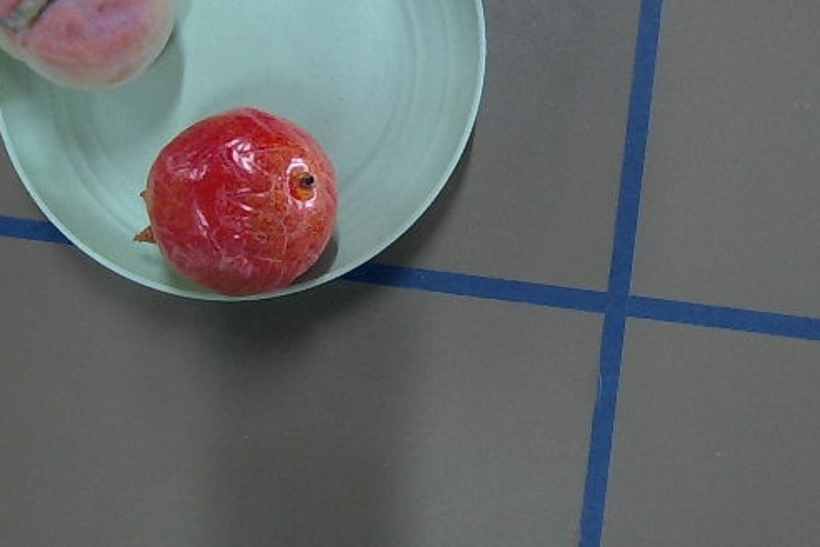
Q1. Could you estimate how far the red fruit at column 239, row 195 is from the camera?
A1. 303 millimetres

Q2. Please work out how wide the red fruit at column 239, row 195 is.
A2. 76 millimetres

